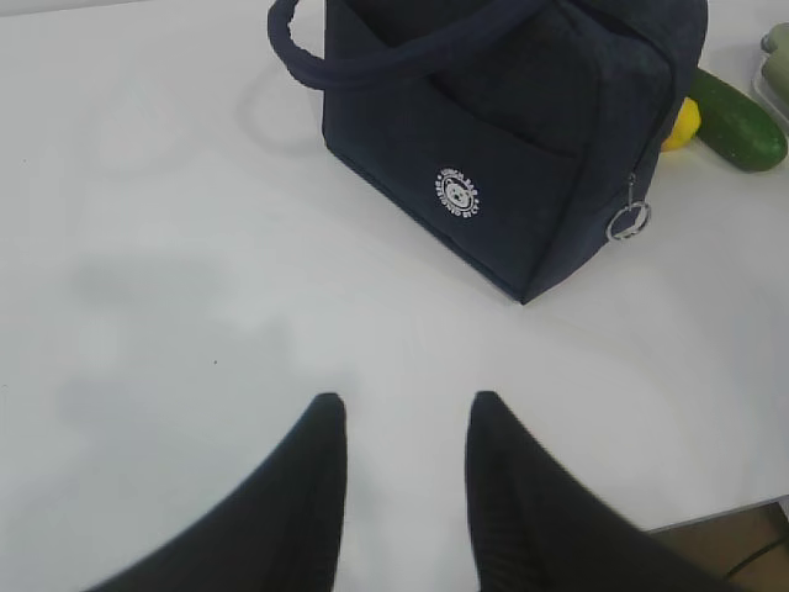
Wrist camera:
Q: How much do the fingers need to go left or right to get in line with the lunch bag at x=493, y=162? No need to be exact.
A: Right 5cm.
Q: What distance along the pointing axis separates the jaws from the lunch bag at x=493, y=162? No need to be exact.
A: 23cm.
